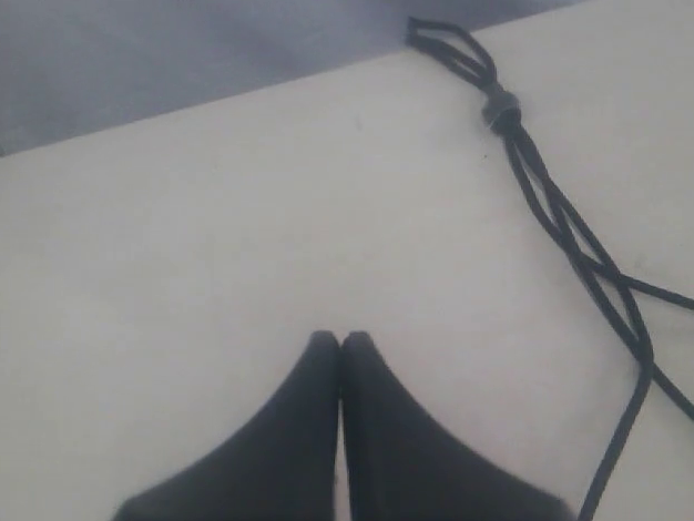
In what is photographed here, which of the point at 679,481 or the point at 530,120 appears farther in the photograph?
the point at 530,120

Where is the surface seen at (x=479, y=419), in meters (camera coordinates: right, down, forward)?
(0.080, 0.096, 0.336)

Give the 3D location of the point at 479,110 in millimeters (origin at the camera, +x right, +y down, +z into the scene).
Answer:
(114, -129, 465)

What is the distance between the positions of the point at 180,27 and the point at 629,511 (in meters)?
0.554

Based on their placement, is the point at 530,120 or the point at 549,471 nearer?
the point at 549,471

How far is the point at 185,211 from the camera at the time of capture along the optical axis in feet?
1.455

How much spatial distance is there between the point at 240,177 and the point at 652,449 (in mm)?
345

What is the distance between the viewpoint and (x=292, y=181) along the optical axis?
1.469ft

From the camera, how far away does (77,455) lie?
1.158 ft

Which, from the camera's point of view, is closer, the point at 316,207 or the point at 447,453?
the point at 447,453

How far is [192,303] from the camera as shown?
0.399 meters

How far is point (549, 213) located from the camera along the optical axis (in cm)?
40.4

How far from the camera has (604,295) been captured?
362 millimetres

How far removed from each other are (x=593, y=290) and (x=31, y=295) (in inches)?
15.96

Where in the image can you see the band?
[500,109]

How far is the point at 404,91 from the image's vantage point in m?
0.487

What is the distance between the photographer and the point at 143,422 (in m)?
0.359

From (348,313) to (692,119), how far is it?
314 millimetres
